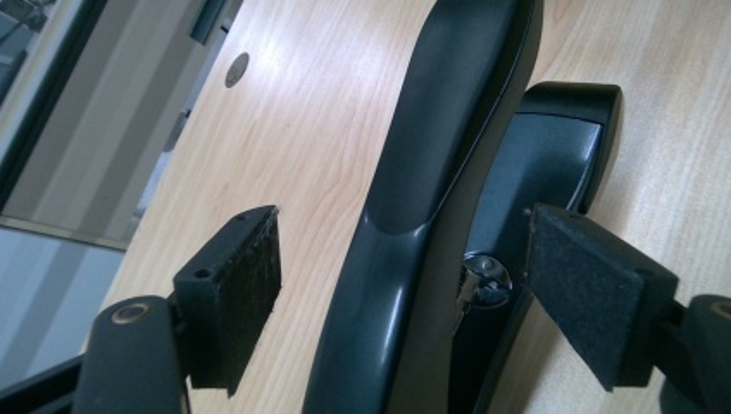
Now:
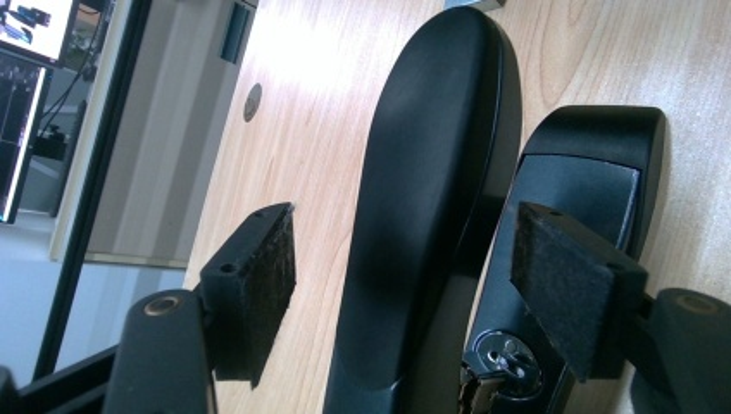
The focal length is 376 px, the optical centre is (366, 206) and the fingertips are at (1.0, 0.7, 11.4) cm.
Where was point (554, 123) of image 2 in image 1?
[537, 92]
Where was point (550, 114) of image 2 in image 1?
[534, 86]
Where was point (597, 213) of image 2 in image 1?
[567, 157]
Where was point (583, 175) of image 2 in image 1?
[558, 129]
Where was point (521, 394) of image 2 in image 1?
[491, 303]
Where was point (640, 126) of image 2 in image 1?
[604, 96]
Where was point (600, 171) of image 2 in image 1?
[572, 126]
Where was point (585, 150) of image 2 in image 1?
[561, 111]
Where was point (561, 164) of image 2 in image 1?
[541, 121]
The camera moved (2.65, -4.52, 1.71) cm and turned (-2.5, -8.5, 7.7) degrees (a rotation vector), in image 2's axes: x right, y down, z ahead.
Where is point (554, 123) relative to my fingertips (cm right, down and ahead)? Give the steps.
Match in image 1: (537, 92)
Lens distortion: small
With the camera's turn undone = (537, 92) rotated by (2.5, 8.5, -7.7) degrees = (593, 35)
Parallax in y = 35 - 123 = -88 px
Pixels from centre = 35 - 206 = -171 px
Depth = (focal length * move down - pixels from centre * move ahead) / parallax = (376 * (-4.52) - (-171) * 1.71) / (-88) = (-1699.52 - (-292.41)) / (-88) = -1407.11 / (-88) = 16.0 cm
Right of the camera = (x - centre x) * depth / focal length = (554 - 366) * 16.0 / 376 = 8.0 cm
Down from the camera = (y - centre y) * depth / focal length = (123 - 206) * 16.0 / 376 = -3.5 cm
Offset = (right, down, depth) - fingertips = (8.0, -3.5, 16.0) - (1.0, 0.7, 11.4) = (7.0, -4.2, 4.6) cm
Between the fingers? no
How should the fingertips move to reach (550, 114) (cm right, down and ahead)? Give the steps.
Match in image 1: (534, 86)
Lens distortion: small
With the camera's turn undone = (534, 86) rotated by (2.5, 8.5, -7.7) degrees = (588, 29)
Parallax in y = 29 - 114 = -85 px
Pixels from centre = 29 - 206 = -177 px
Depth = (focal length * move down - pixels from centre * move ahead) / parallax = (376 * (-4.52) - (-177) * 1.71) / (-85) = (-1699.52 - (-302.67)) / (-85) = -1396.85 / (-85) = 16.4 cm
Right of the camera = (x - centre x) * depth / focal length = (550 - 366) * 16.4 / 376 = 8.0 cm
Down from the camera = (y - centre y) * depth / focal length = (114 - 206) * 16.4 / 376 = -4.0 cm
Offset = (right, down, depth) - fingertips = (8.0, -4.0, 16.4) - (1.0, 0.7, 11.4) = (7.0, -4.7, 5.0) cm
Between the fingers? no
